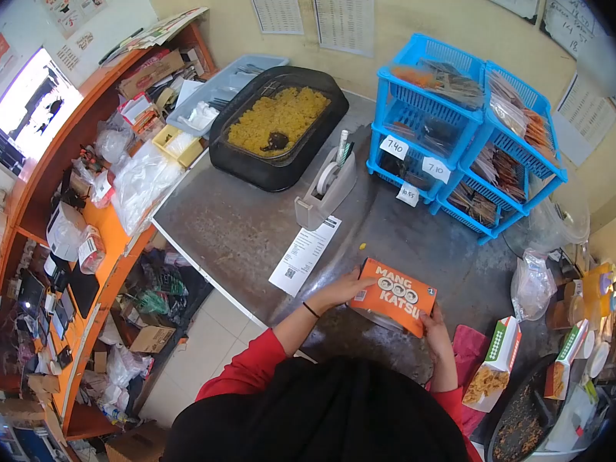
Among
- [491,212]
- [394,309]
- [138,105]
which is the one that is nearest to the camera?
[394,309]

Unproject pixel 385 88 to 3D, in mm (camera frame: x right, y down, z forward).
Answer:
(140, -249, 348)

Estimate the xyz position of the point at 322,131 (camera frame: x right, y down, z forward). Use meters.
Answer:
(0.047, -0.301, 0.675)

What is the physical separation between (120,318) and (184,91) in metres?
1.265

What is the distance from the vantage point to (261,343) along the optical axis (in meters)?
0.369

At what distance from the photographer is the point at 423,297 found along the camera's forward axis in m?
0.421

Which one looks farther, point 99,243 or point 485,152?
point 99,243

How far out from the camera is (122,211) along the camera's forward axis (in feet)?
2.095

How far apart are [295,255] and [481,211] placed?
48.6 cm

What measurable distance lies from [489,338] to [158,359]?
159.0cm

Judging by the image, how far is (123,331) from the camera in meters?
0.945

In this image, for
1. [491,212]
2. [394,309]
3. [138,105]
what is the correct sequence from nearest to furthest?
[394,309] → [491,212] → [138,105]

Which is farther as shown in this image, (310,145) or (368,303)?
(310,145)

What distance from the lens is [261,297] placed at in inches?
21.34

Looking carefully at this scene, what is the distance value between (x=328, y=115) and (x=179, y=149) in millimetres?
504

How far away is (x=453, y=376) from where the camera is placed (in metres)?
0.297

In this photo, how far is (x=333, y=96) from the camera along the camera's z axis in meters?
0.686

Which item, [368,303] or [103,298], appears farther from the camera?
[103,298]

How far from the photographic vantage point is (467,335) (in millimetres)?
440

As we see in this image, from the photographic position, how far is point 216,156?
67.3 centimetres

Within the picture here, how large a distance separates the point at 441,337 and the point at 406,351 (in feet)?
0.513

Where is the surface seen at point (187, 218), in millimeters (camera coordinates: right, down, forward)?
(-356, -35, 642)

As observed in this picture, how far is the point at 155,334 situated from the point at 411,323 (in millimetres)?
1249
